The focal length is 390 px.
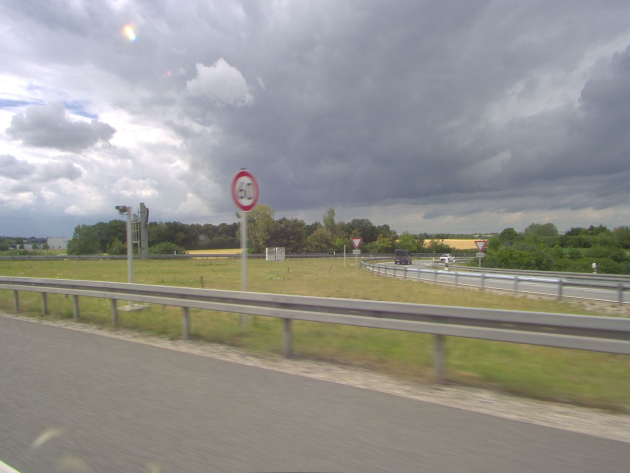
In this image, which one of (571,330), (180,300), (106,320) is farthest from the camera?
(571,330)

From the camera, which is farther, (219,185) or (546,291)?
(546,291)

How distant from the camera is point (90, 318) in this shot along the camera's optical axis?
26.0 ft

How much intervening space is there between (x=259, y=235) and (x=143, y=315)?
62.3 meters

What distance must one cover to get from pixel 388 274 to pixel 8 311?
26259 millimetres

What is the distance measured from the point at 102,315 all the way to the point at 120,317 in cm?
67

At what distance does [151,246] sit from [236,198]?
6418 centimetres

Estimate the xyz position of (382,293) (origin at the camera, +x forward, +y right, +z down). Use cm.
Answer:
(1645, 283, 231)

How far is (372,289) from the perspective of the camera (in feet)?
59.6

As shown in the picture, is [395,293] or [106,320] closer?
[106,320]

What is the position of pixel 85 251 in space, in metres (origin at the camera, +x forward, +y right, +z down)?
(61.74, -37.89, 2.33)

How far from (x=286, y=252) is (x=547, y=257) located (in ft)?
161

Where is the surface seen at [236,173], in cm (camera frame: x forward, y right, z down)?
(694, -143, -110)

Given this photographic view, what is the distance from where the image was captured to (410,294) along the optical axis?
53.4 ft

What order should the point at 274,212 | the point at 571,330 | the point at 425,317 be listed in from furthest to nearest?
1. the point at 274,212
2. the point at 425,317
3. the point at 571,330

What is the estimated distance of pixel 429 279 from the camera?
26.8 meters

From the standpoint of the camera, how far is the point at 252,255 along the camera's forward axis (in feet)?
196

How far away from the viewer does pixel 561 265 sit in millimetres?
80039

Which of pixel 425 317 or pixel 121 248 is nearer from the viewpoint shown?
pixel 425 317

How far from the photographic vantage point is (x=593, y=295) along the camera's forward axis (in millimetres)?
16991

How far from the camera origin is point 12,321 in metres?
7.40

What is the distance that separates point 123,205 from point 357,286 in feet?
42.1

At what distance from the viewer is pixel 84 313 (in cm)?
836
